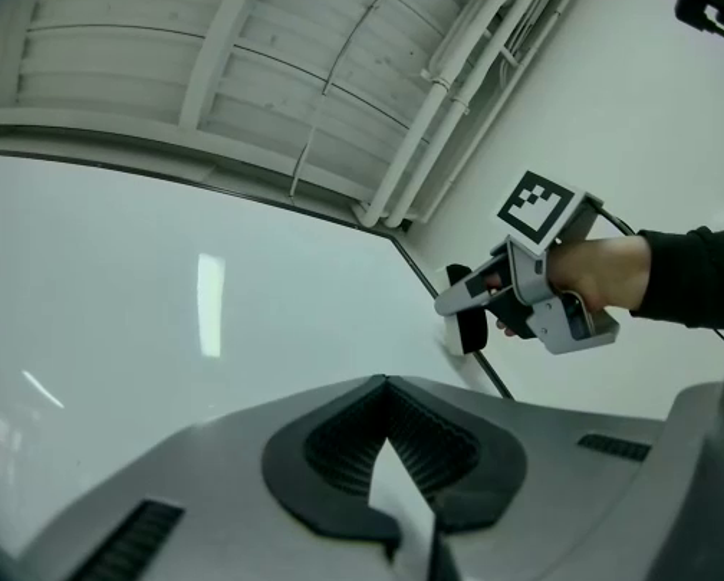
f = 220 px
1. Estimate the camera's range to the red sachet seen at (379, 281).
Not found.
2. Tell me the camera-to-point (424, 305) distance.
32.3 centimeters.
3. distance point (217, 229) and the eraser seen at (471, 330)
33.3 centimeters.
